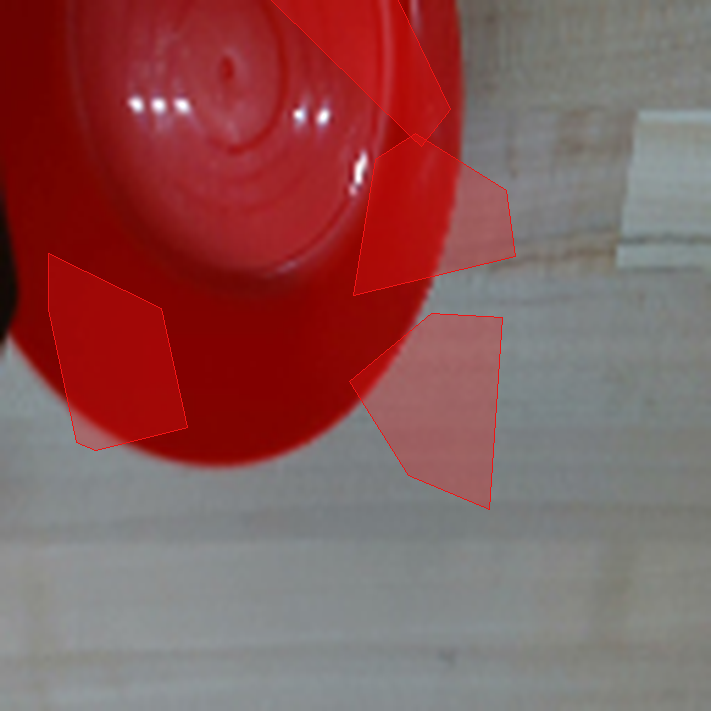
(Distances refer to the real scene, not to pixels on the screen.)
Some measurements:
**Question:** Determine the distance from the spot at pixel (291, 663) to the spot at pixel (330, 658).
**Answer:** 1.3 centimetres.

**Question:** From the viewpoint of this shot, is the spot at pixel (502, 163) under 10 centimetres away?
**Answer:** No.

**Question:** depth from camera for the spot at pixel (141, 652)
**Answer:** 22.8 centimetres.

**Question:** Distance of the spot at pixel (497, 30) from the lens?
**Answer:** 18.3 centimetres.

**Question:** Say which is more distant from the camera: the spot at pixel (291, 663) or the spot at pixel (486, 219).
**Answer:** The spot at pixel (291, 663).

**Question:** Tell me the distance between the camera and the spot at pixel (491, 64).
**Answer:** 18.5 centimetres.

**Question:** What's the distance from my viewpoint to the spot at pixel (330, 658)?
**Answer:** 22.5 centimetres.

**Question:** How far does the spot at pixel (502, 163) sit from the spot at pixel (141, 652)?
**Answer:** 16.3 centimetres.

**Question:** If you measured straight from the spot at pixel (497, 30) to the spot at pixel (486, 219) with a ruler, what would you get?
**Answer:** 3.8 centimetres.

